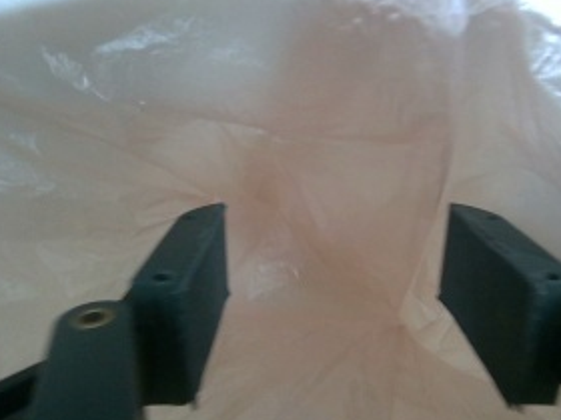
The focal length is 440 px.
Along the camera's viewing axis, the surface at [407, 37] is 10.3 in out.
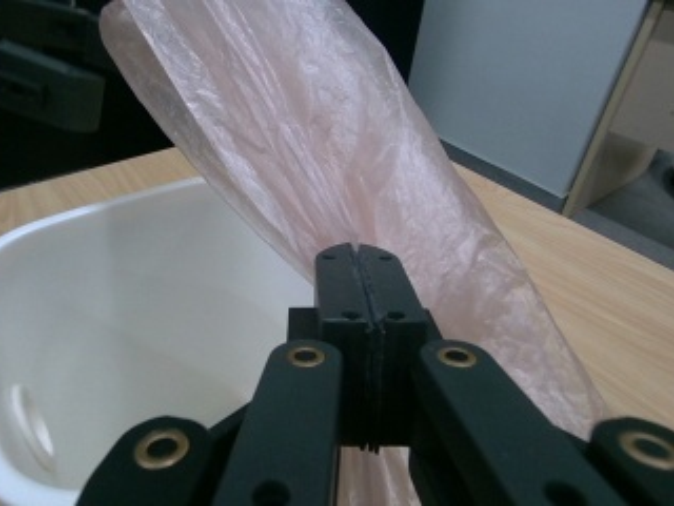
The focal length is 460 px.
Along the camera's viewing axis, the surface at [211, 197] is 8.4 in out.
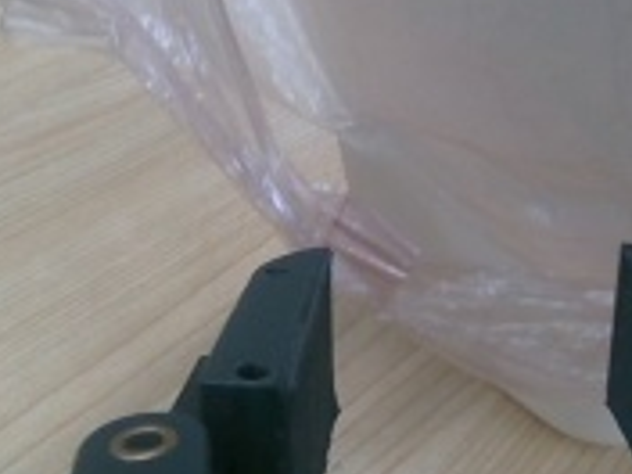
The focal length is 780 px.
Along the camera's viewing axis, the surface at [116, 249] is 9.2 in out.
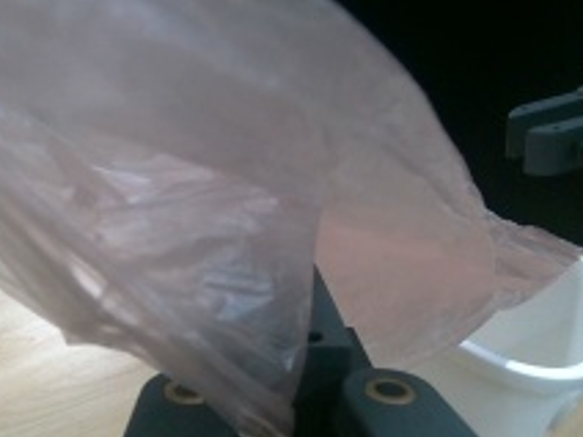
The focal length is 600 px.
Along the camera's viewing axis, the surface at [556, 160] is 12.1 in out.
